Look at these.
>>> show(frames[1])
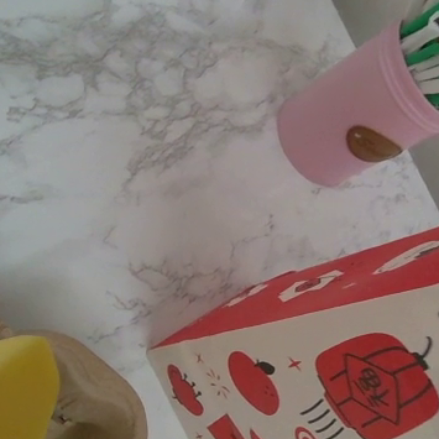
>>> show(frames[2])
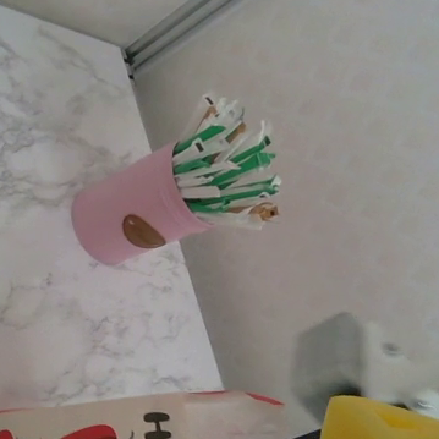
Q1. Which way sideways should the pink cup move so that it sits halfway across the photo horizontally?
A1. Right.

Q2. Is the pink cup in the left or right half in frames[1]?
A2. Right.

